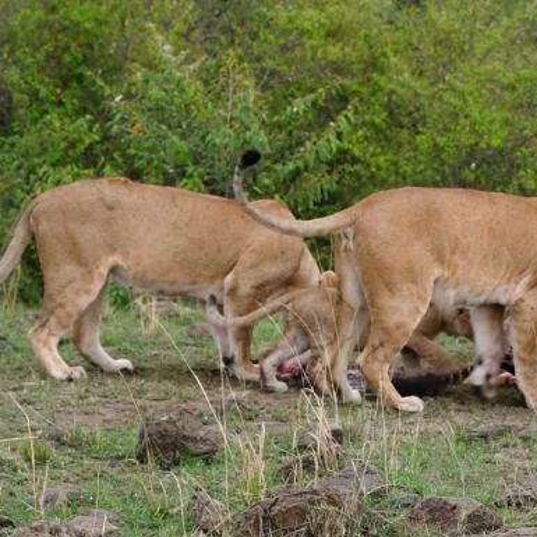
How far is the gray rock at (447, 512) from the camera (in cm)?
1169.5
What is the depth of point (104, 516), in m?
11.953
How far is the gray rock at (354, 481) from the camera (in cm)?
1250.8
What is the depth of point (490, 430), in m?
15.270
